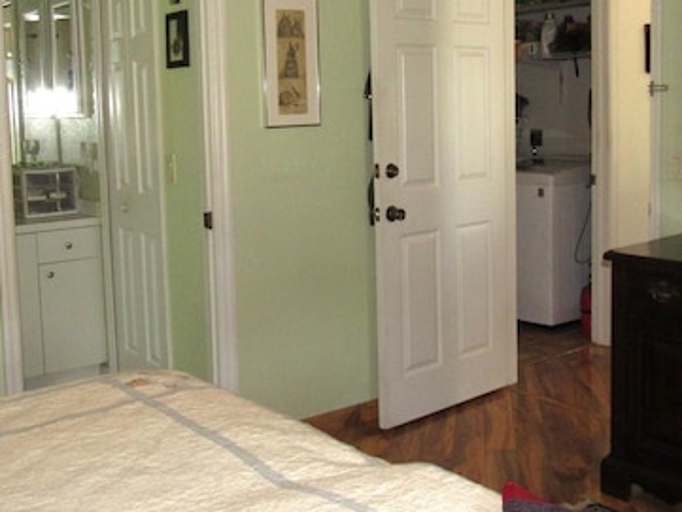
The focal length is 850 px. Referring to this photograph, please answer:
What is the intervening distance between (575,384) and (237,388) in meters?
1.78

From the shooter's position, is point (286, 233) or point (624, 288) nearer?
point (624, 288)

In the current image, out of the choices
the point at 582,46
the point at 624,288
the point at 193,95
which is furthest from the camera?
the point at 582,46

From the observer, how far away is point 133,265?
430 cm

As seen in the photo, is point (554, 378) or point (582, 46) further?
point (582, 46)

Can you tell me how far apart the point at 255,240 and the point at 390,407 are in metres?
0.93

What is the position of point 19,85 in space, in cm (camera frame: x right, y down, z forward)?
(-181, -96, 479)

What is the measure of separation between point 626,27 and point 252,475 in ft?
13.0

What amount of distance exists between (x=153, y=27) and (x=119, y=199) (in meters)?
0.98

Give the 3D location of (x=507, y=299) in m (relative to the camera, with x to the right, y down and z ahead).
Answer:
(0.82, 0.21, 4.20)

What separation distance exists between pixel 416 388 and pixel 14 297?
1756 millimetres

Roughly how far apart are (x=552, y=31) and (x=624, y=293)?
3007 mm

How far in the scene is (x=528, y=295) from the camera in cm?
532

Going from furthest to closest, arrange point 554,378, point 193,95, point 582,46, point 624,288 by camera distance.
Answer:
point 582,46, point 554,378, point 193,95, point 624,288

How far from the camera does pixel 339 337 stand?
3839 mm

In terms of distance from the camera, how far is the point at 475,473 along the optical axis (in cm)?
334

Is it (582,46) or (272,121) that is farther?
(582,46)

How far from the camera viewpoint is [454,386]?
3999mm

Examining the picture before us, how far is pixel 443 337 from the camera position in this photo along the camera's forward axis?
12.9 feet

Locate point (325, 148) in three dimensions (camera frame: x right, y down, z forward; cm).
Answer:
(-7, -47, 366)

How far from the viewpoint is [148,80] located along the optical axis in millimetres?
3928

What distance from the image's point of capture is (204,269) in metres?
3.51

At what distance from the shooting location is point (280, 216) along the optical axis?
11.7 feet
